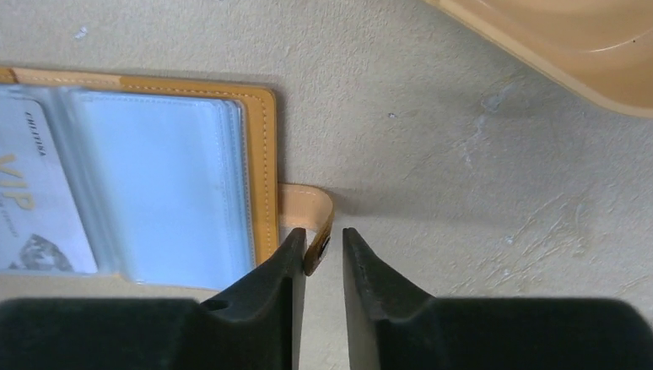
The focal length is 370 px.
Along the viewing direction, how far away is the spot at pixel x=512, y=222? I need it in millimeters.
Roughly 159mm from the viewpoint.

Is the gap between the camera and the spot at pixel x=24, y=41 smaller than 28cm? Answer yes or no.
Yes

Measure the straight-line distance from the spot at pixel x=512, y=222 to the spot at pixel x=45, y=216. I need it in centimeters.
That's roughly 20.7cm.

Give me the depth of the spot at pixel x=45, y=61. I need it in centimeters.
Roughly 14.0cm.

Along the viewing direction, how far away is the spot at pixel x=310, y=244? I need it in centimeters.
The depth is 15.4cm.

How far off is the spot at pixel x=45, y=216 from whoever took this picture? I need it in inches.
Looks like 6.4in.

